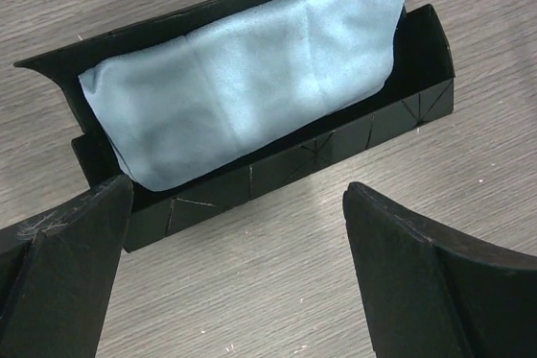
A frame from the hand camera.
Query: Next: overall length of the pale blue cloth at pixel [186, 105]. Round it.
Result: ~14 cm
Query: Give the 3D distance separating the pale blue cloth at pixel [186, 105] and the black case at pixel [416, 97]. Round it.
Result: ~10 cm
